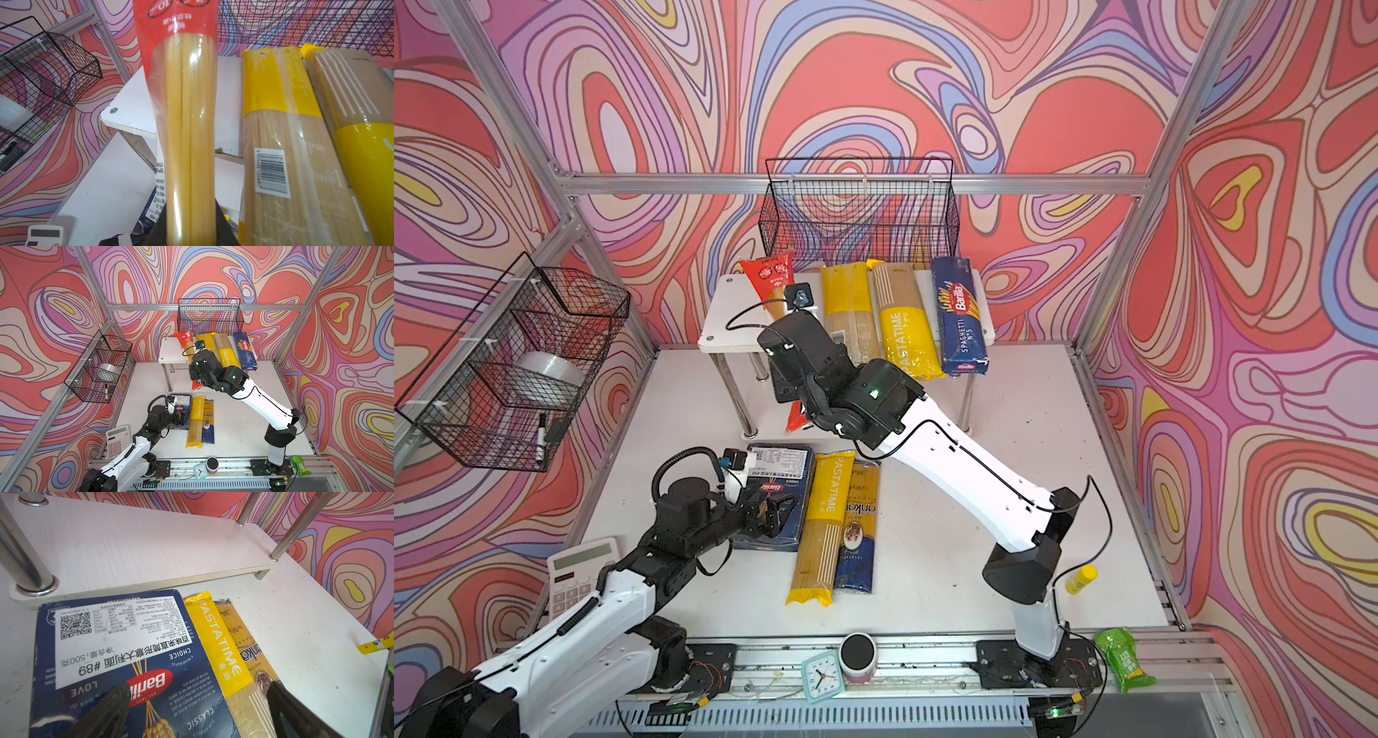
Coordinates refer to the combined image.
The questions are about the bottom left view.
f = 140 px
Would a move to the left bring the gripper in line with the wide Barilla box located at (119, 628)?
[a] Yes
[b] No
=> [a]
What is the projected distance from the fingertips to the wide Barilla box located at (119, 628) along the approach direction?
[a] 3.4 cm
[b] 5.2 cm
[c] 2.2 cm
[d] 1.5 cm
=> [b]
